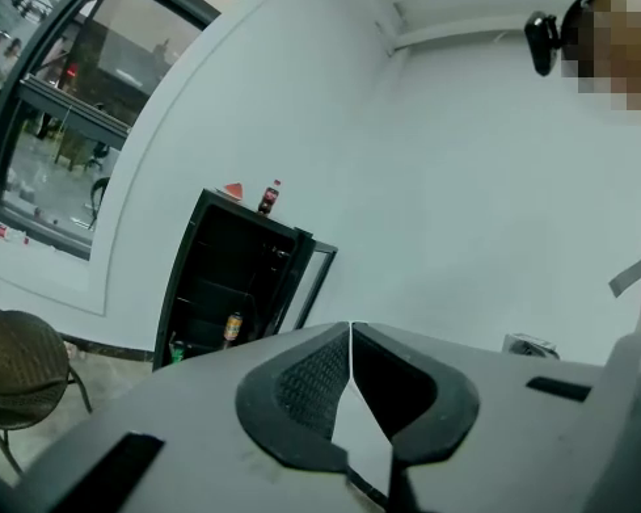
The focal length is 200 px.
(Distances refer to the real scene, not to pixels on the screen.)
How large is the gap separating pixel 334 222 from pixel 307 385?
3.397ft

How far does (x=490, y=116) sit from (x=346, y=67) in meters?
0.90

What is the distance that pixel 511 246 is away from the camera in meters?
0.52

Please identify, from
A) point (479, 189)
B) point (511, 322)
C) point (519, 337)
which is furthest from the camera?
point (479, 189)

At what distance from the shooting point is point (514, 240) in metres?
0.51

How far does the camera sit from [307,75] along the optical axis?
801 mm

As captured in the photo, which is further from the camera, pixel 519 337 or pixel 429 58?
pixel 429 58

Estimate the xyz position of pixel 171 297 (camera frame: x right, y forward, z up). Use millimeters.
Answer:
(-476, 571, -139)

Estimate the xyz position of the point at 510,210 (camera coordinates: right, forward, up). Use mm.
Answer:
(710, 532, 153)

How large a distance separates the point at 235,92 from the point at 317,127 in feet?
1.51

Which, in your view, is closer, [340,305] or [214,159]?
[214,159]

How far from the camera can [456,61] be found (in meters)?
0.73

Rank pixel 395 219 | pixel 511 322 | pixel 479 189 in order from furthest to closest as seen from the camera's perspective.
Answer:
pixel 395 219
pixel 479 189
pixel 511 322

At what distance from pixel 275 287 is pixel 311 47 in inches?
48.86

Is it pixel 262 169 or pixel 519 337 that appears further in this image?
pixel 262 169

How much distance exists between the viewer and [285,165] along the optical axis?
0.92m

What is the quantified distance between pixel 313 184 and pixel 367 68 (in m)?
0.96

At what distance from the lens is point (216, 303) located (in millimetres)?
889

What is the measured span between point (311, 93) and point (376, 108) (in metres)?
0.48

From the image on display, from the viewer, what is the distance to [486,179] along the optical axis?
60.5cm

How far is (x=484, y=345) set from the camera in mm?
527

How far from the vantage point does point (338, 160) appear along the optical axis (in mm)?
1086

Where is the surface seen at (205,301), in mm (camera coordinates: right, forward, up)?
(-526, 861, -211)
